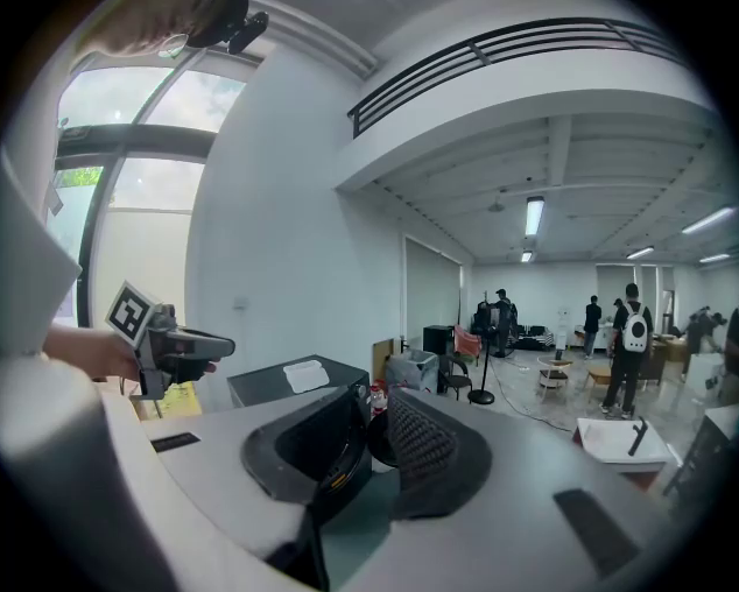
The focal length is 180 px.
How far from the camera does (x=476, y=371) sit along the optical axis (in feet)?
11.03

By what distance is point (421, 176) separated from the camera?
1.80 meters

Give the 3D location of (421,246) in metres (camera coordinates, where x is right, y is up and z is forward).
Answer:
(1.029, 0.985, 3.347)

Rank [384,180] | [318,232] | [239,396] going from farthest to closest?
1. [384,180]
2. [318,232]
3. [239,396]

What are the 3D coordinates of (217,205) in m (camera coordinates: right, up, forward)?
(-1.083, 0.649, 0.938)

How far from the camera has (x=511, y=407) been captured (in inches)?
75.29

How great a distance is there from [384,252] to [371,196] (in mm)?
720

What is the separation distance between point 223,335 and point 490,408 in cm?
325.9

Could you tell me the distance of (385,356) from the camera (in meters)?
2.23

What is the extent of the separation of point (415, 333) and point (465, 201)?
2369 mm

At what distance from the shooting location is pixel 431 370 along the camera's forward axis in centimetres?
206.0

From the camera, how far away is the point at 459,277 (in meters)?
5.34

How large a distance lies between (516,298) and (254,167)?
6.34 metres

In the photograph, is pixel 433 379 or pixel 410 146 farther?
pixel 433 379

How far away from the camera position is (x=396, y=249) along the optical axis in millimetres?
2479

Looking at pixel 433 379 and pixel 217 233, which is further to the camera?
pixel 433 379

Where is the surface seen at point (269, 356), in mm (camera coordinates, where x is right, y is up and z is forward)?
(-785, -473, 1236)

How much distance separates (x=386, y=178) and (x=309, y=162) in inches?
35.73

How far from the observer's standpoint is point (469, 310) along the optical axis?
5373 millimetres

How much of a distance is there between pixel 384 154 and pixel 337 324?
1583 millimetres

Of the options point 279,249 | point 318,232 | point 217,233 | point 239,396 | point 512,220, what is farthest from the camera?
point 512,220

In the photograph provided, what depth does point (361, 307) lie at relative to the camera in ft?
6.43
